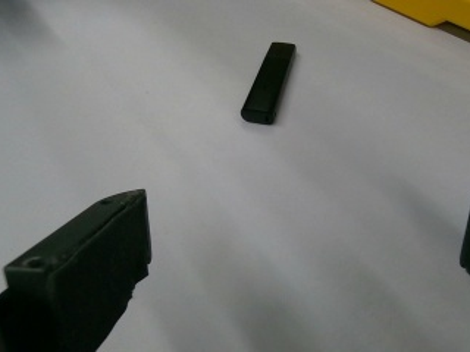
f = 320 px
1. For a 4.2 centimetres opening, is the black stick narrow enough? True or false?
true
2. Tell me the distance from the camera to the black stick. Use a full sentence.
Looking through the camera, the black stick is about 18.5 centimetres away.
